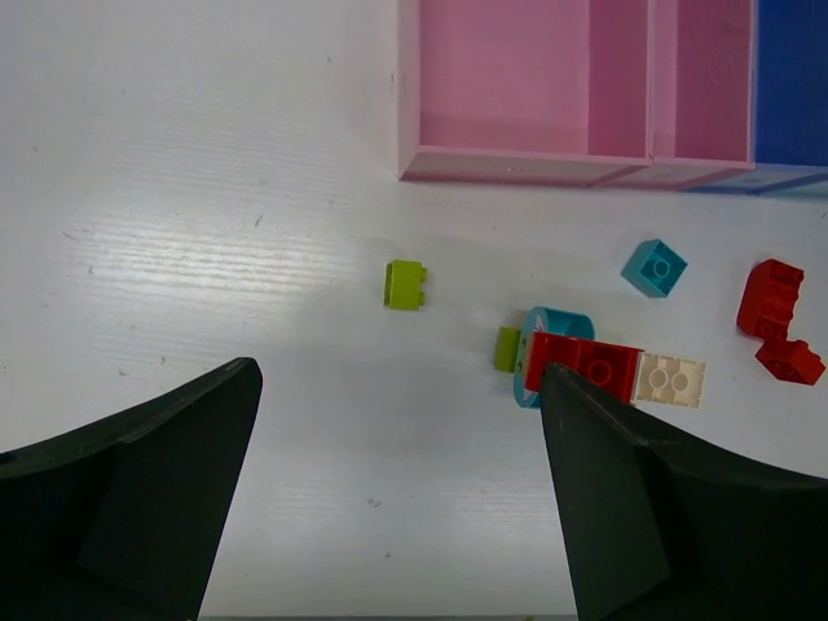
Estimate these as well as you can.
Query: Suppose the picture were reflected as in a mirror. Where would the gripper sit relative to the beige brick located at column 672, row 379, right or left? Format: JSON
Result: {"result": "right"}
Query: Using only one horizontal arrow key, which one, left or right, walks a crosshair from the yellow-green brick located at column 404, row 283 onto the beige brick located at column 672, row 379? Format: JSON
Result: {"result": "right"}
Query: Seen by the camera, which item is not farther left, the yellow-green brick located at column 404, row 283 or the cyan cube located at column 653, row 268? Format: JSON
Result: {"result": "the cyan cube"}
